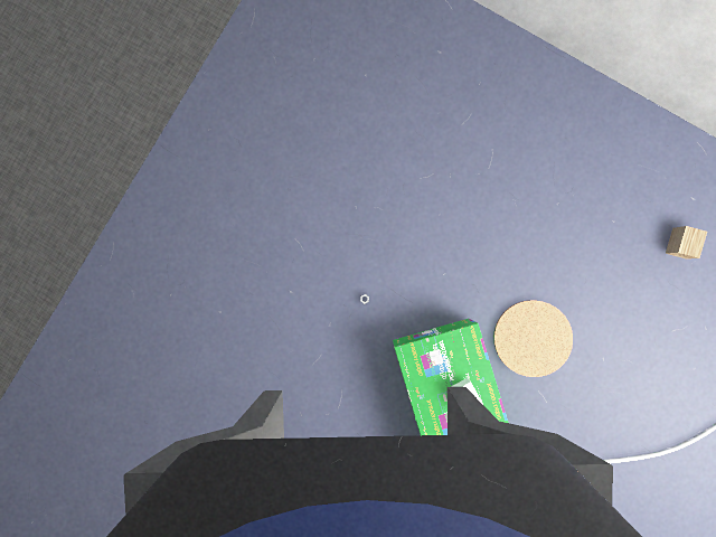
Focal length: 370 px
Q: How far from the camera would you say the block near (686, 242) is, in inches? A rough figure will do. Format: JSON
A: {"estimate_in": 16}
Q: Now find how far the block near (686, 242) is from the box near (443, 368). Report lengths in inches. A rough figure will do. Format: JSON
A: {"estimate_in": 12}
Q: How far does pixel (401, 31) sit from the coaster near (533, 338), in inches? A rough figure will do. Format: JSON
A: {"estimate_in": 15}
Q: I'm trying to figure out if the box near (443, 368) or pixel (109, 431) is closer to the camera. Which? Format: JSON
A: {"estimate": "box near (443, 368)"}
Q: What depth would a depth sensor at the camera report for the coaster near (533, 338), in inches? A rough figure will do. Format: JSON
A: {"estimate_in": 17}
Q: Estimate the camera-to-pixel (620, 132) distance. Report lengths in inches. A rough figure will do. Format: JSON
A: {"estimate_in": 17}
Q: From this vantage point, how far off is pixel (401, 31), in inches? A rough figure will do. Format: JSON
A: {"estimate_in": 17}
